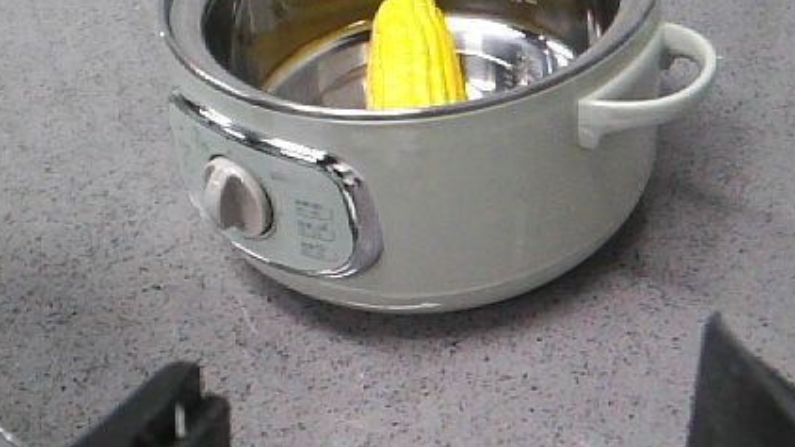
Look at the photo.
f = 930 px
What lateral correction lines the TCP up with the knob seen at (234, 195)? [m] 0.092m to the left.
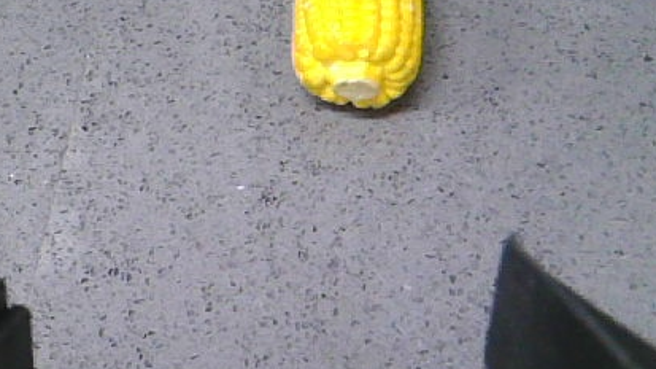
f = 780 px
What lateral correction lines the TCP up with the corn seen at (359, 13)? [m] 0.041m to the right.
